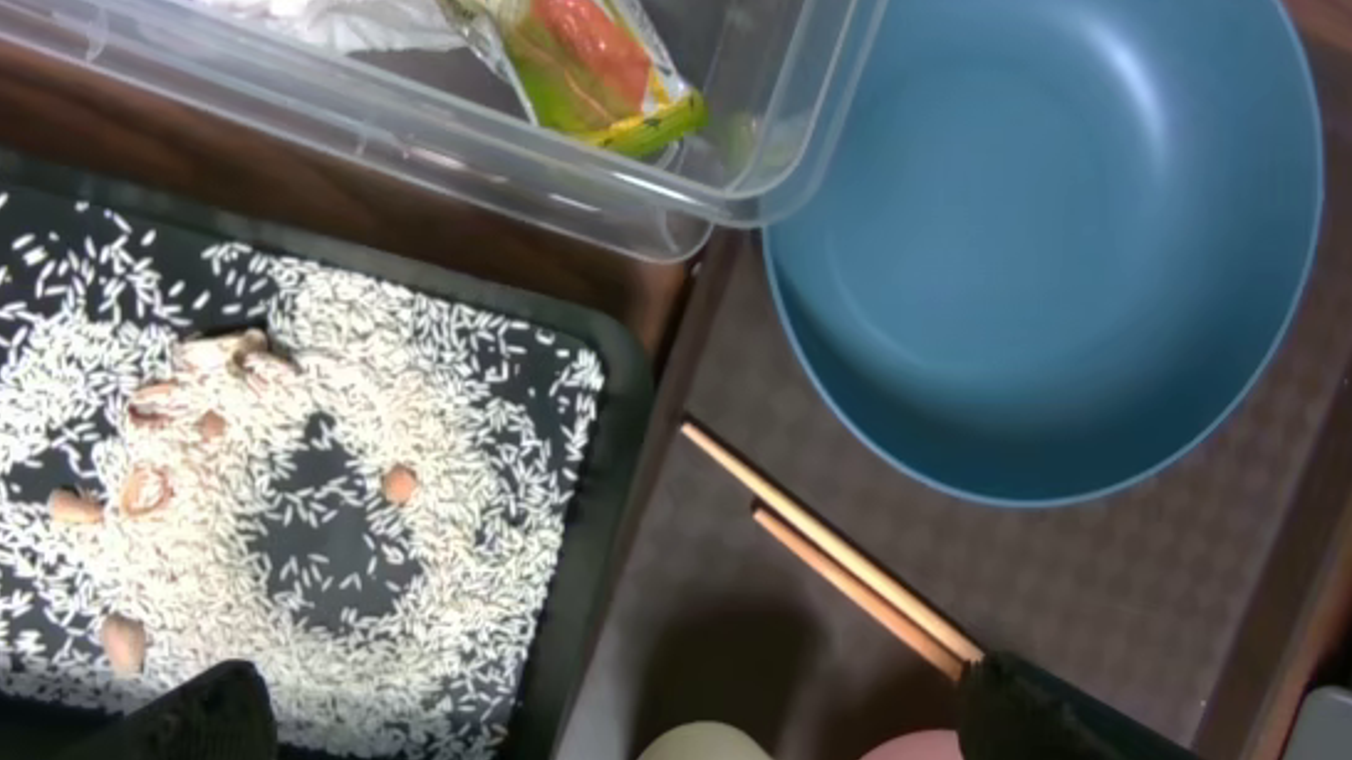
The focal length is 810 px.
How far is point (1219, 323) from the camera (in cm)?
29.2
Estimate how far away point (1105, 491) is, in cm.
27.4
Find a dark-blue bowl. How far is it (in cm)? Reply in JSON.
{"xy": [1041, 256], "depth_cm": 31.1}
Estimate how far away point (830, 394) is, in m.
0.260
